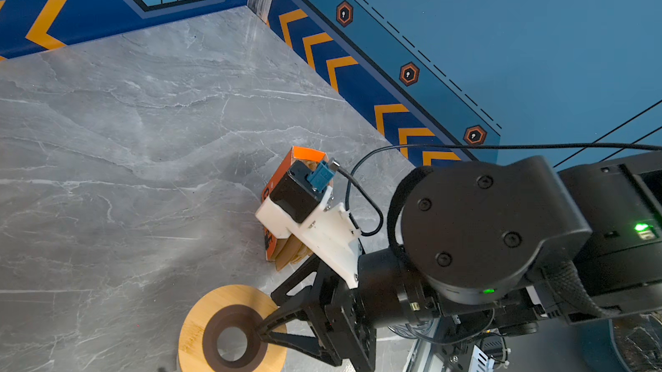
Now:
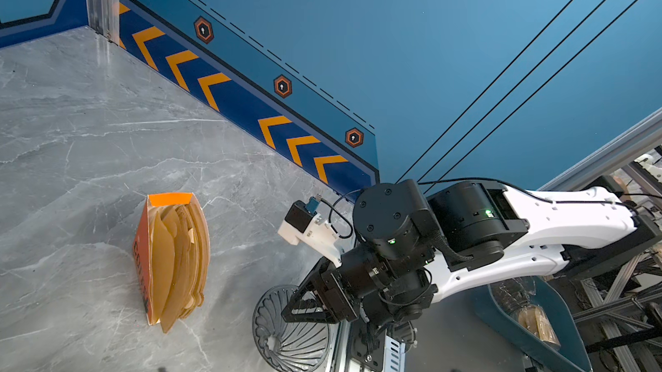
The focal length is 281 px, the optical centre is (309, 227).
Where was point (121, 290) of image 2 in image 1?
[249, 226]
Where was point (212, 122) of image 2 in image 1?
[334, 101]
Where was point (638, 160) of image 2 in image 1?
out of view
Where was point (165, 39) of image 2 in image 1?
[307, 21]
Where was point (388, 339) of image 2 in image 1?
[476, 349]
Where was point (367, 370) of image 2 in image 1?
[449, 370]
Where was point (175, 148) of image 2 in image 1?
[302, 118]
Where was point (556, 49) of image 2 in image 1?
out of view
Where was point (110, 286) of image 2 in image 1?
[242, 220]
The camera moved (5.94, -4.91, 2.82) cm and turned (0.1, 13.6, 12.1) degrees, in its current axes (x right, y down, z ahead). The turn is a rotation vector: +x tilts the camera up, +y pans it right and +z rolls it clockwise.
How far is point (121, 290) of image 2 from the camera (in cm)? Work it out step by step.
Match in image 1: (249, 226)
Lens distortion: small
With the camera's turn undone = (249, 226) rotated by (-0.1, -13.6, -12.1) degrees = (176, 248)
Shift in x = 176 - 121 = 55 px
Pixels from centre = 176 - 309 = -133 px
Depth = (focal length × move right - pixels from centre × move ahead) / shift = (281 × 5.94 - (-133) × 2.82) / 55 = (1669.14 - (-375.06)) / 55 = 2044.2 / 55 = 37.2 cm
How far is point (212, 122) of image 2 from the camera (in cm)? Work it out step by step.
Match in image 1: (334, 101)
Lens distortion: small, but non-square pixels can throw off triangulation
Depth ≈ 61.7 cm
